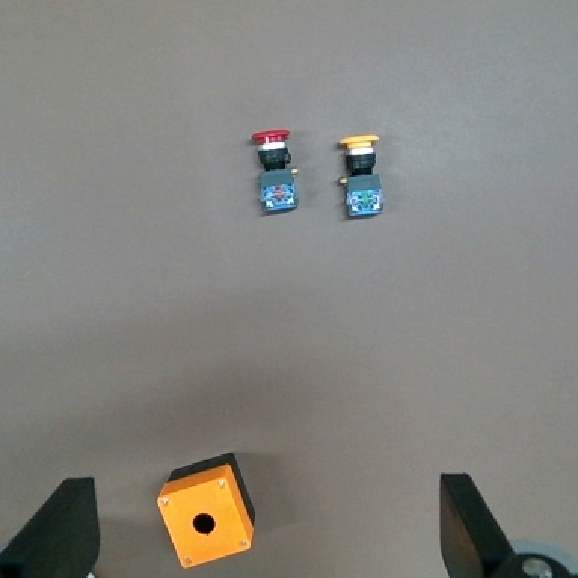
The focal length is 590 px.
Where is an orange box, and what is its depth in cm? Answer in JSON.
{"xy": [205, 510], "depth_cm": 56.7}
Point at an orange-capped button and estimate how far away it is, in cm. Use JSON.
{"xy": [361, 168], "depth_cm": 56.9}
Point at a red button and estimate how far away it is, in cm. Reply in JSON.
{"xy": [272, 165], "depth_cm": 57.0}
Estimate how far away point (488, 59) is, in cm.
57.7
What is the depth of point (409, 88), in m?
0.58
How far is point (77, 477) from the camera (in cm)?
62.7
